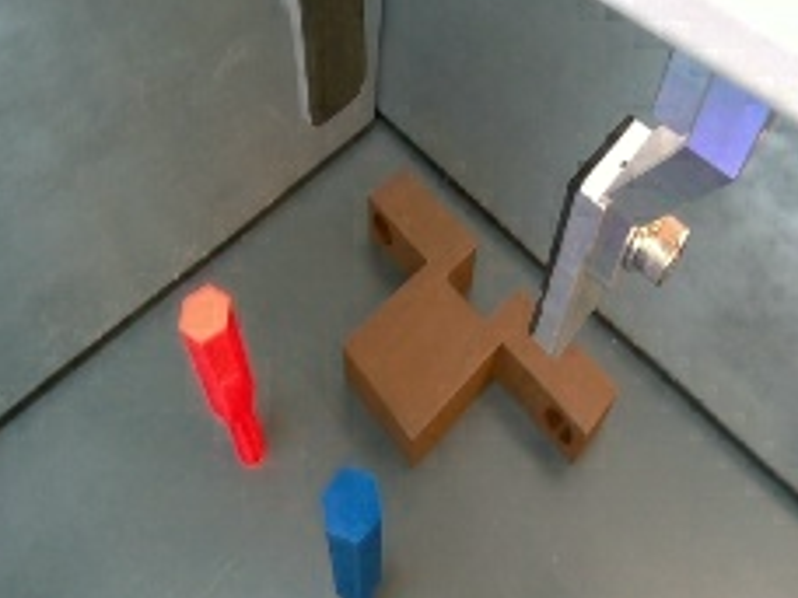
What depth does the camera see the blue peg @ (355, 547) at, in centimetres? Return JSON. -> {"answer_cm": 19.0}
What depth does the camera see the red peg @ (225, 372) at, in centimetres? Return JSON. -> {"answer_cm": 24.6}
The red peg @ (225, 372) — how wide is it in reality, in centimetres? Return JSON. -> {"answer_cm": 2.3}
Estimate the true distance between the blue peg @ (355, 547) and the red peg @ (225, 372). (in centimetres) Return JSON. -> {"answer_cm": 9.4}
